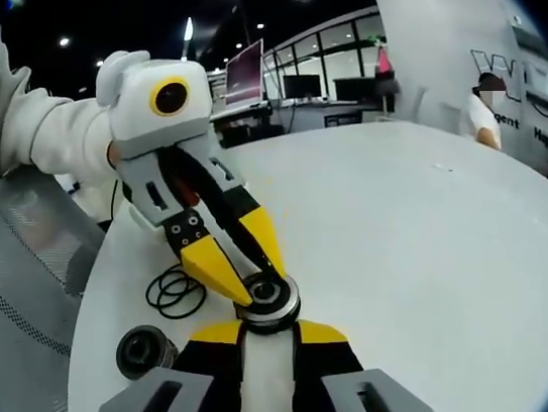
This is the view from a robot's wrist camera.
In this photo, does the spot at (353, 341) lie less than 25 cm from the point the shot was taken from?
yes
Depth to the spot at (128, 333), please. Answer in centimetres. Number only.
10
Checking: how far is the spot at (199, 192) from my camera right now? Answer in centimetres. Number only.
16
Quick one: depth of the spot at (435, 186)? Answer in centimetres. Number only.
26
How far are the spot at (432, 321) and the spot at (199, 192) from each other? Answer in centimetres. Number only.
20
